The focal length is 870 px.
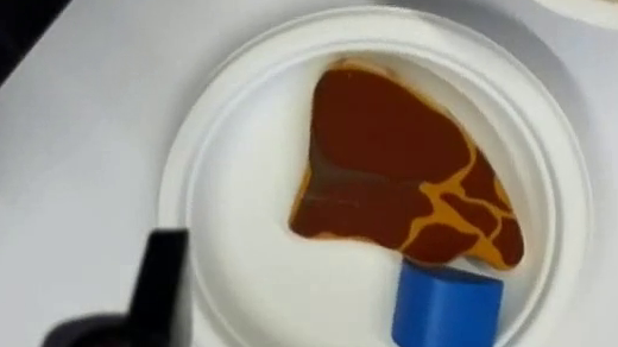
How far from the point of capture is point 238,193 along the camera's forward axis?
309 millimetres

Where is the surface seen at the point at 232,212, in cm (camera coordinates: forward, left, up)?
(31.1, 2.8, -1.4)

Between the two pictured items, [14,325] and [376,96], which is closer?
[376,96]

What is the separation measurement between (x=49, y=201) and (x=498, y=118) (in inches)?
6.49

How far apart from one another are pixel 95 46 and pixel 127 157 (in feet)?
0.136

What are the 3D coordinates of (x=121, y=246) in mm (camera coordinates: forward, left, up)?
(324, 70, -27)

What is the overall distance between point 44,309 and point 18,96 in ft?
0.271

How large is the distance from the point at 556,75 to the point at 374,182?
7.3cm

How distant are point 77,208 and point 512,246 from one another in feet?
0.514

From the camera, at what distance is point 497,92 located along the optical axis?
28.4 cm

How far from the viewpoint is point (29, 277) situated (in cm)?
32.9

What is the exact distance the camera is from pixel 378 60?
295 millimetres

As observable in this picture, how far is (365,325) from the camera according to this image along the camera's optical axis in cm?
31.5

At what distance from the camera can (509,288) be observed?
30.3cm

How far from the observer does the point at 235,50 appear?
1.002 ft

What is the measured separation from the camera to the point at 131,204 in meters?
0.320

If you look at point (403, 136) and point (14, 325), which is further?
point (14, 325)

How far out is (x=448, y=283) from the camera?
11.24 inches

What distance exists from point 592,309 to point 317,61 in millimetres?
133

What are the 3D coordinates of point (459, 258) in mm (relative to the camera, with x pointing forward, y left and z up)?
(291, -49, -28)
